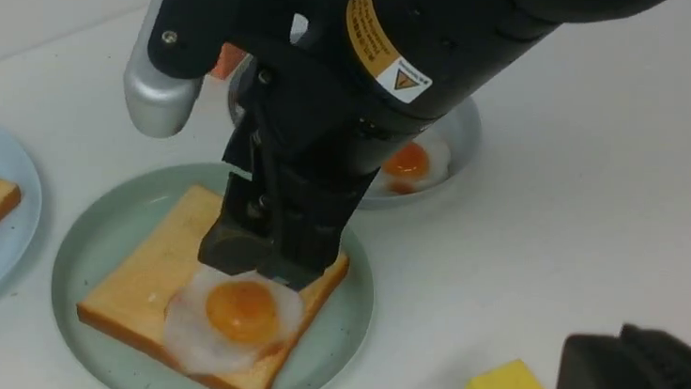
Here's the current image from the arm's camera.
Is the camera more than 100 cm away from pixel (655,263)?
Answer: no
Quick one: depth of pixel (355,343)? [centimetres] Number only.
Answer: 47.7
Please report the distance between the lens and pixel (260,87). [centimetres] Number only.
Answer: 34.0
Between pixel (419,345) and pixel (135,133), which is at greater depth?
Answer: pixel (135,133)
